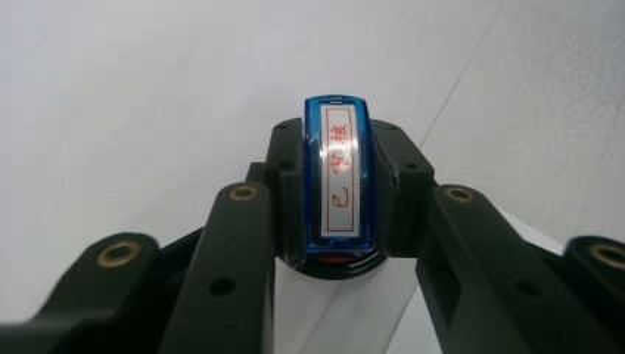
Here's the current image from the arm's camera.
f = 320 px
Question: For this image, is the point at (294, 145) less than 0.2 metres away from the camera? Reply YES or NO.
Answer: YES

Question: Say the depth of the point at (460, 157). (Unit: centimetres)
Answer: ~17 centimetres

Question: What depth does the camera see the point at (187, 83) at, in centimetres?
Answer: ~17 centimetres

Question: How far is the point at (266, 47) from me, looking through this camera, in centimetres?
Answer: ~18 centimetres

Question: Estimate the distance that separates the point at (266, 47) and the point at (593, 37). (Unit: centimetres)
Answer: ~21 centimetres

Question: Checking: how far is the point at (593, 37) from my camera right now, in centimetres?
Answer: ~21 centimetres

